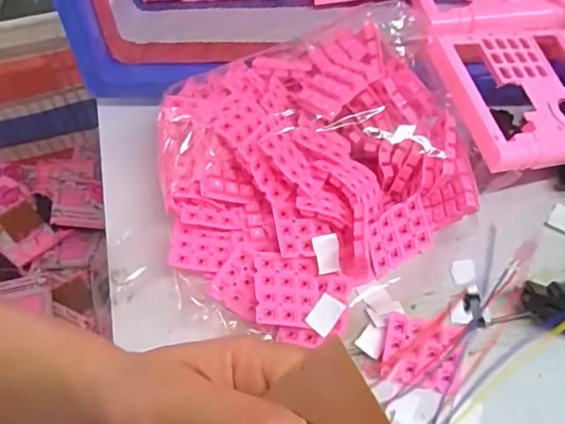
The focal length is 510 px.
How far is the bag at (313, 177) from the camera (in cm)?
42.3
